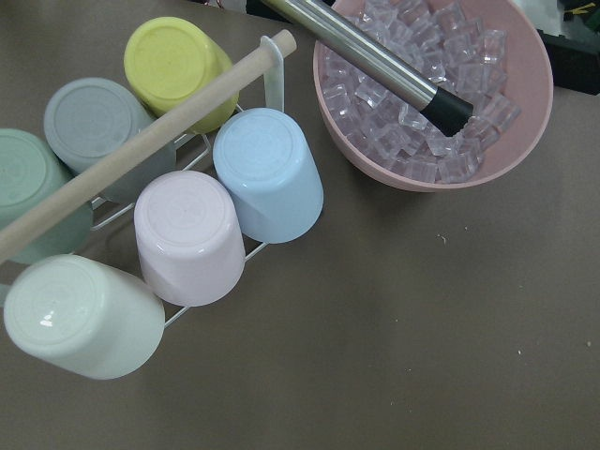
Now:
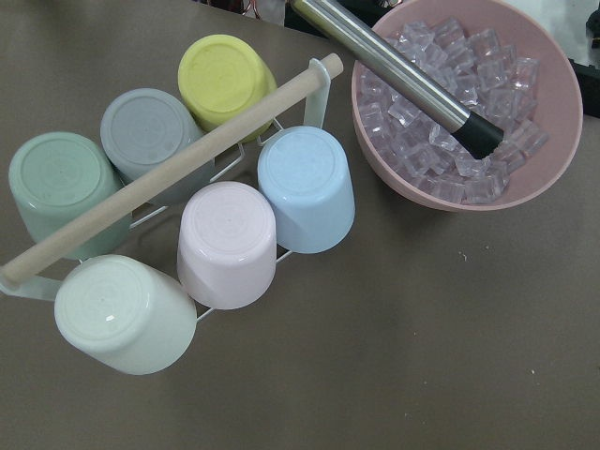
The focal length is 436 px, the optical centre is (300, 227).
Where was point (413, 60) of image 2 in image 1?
[376, 37]
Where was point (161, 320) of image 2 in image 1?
[119, 320]
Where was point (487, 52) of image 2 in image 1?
[454, 27]
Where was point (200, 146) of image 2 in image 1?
[147, 134]
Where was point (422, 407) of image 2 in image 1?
[408, 394]
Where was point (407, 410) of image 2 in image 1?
[393, 398]
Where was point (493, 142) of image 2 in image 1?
[462, 118]
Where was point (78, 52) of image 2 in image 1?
[33, 52]
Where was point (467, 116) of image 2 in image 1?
[434, 92]
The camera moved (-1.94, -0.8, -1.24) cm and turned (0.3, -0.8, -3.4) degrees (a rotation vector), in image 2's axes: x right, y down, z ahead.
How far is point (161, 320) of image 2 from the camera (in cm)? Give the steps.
Match in image 1: (119, 320)
Lens distortion: small
With the camera's turn undone = (119, 320) rotated by (-0.3, 0.8, 3.4) degrees = (121, 311)
Shift in x = 121 − 161 = -40 px
Pixels from centre = 121 − 300 = -179 px
Depth = (focal length × move right − pixels from centre × move ahead) ÷ shift = (436 × (-1.94) − (-179) × (-1.24)) ÷ (-40) = (-845.84 − 221.96) ÷ (-40) = -1067.8 ÷ (-40) = 26.7 cm
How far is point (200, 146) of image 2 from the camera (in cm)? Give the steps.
Match in image 1: (147, 134)
Lens distortion: small
With the camera's turn undone = (147, 134) rotated by (-0.3, 0.8, 3.4) degrees = (160, 128)
Shift in x = 160 − 200 = -40 px
Pixels from centre = 160 − 300 = -140 px
Depth = (focal length × move right − pixels from centre × move ahead) ÷ shift = (436 × (-1.94) − (-140) × (-1.24)) ÷ (-40) = (-845.84 − 173.6) ÷ (-40) = -1019.44 ÷ (-40) = 25.5 cm
